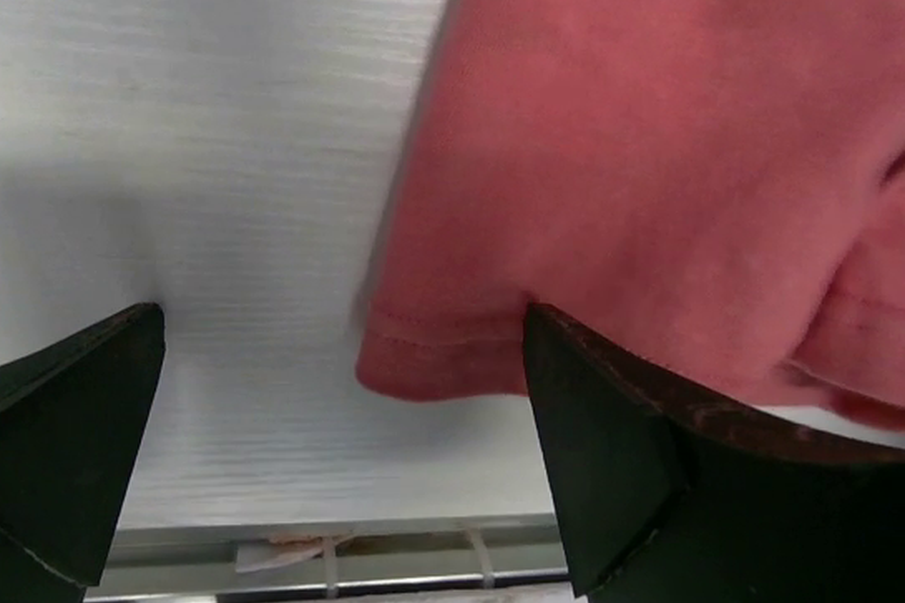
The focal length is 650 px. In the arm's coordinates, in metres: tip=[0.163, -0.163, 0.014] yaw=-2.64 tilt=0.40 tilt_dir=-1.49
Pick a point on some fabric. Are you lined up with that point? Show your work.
Fabric: pixel (660, 142)
Going straight down, the gripper lands at: (334, 302)
Gap right in the picture ≈ 0.068 m
Gap up in the picture ≈ 0.040 m
Picture right, in the arm's axes = (cos(yaw), sin(yaw)) = (cos(-2.64), sin(-2.64)) = (-0.877, -0.481)
Picture up, in the arm's axes = (-sin(yaw), cos(yaw)) = (0.481, -0.877)
Move = gap right × picture right + gap up × picture up = 0.068 × (-0.877, -0.481) + 0.040 × (0.481, -0.877) = (-0.040, -0.068) m
Goal = tip + move = (0.163, -0.163) + (-0.040, -0.068) = (0.123, -0.231) m
Length of the move = √((-0.040)² + (-0.068)²) = 0.079 m
Lined up (within 0.02 m)? 0.079 ≥ 0.02, so no
